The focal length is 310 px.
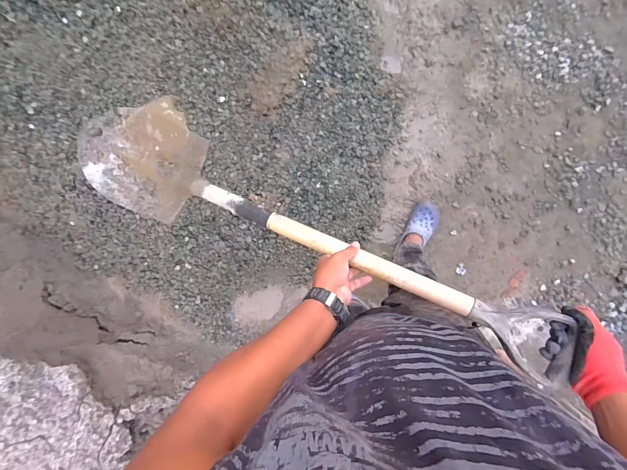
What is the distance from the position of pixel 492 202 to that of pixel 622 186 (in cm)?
47.8

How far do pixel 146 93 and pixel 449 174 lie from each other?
1.245 meters

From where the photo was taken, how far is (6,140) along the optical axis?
130.5cm

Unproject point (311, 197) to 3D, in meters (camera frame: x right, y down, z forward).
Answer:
(-0.007, -0.146, 1.220)

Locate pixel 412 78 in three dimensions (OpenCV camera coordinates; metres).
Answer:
(0.401, -0.634, 1.250)

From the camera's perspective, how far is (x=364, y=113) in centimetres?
124.1

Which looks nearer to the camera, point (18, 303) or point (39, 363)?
point (39, 363)

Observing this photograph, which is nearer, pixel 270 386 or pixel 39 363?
pixel 270 386

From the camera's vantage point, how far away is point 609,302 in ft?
3.803

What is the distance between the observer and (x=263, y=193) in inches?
47.44

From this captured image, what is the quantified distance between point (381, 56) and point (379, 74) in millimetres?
96

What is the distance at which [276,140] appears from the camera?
3.986 feet

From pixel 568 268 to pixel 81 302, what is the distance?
2.022 m

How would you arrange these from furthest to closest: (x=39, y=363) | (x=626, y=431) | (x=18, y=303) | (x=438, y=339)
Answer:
(x=18, y=303) → (x=39, y=363) → (x=626, y=431) → (x=438, y=339)

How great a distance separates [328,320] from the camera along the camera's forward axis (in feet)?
1.478

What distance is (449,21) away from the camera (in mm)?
1199

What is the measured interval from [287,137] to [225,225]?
0.424 m

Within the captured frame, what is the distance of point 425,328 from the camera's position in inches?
14.81

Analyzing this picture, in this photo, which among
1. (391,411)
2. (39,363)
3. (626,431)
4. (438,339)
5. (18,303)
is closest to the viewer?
(391,411)

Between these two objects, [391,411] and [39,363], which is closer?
[391,411]

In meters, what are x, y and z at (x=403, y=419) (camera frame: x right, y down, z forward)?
(0.073, 0.148, 0.247)

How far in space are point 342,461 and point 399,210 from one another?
1.212 m

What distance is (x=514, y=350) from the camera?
49.3 centimetres
